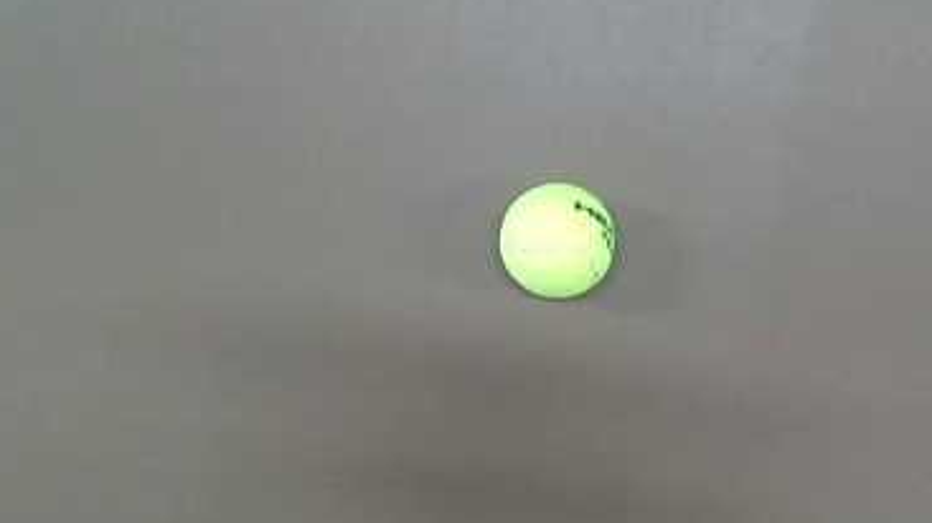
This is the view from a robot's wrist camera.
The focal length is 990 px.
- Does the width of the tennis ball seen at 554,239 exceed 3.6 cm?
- Yes
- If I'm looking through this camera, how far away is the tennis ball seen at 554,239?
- 54.4 cm, roughly.
